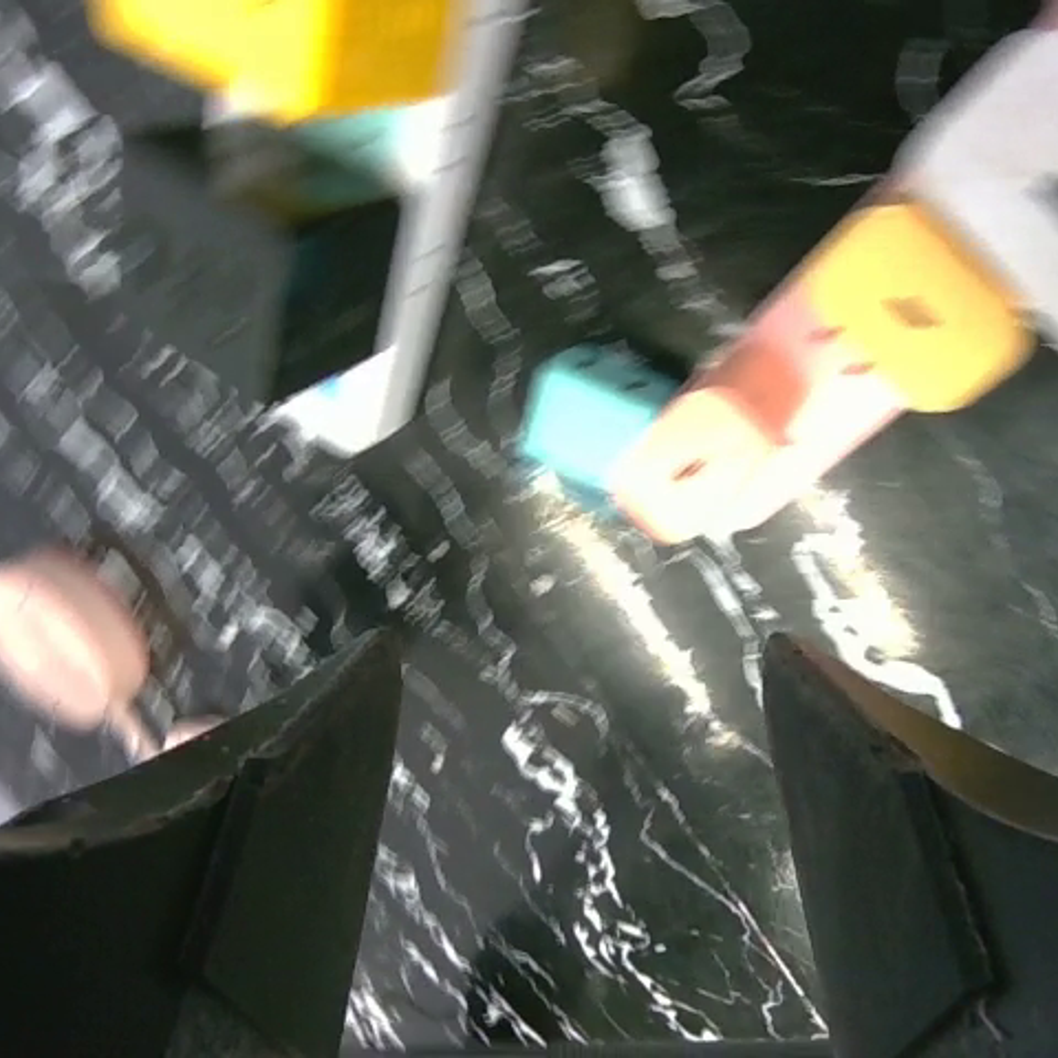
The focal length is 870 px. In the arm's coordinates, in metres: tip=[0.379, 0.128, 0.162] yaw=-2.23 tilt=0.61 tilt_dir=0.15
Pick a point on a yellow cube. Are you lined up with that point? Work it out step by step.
Yellow cube: at (918, 303)
Spot straight below the gripper: (732, 484)
Gap right in the picture ≈ 0.037 m
Gap up in the picture ≈ 0.048 m
Picture right, in the arm's axes = (cos(yaw), sin(yaw)) = (cos(-2.23), sin(-2.23)) = (-0.612, -0.790)
Picture up, in the arm's axes = (-sin(yaw), cos(yaw)) = (0.790, -0.612)
Move = gap right · picture right + gap up · picture up = 0.037 · (-0.612, -0.790) + 0.048 · (0.790, -0.612) = (0.015, -0.059) m
Goal = tip + move = (0.379, 0.128) + (0.015, -0.059) = (0.394, 0.069) m
Distance to move = √(0.015² + (-0.059)²) = 0.061 m
Lined up (within 0.02 m)? 0.061 ≥ 0.02, so no
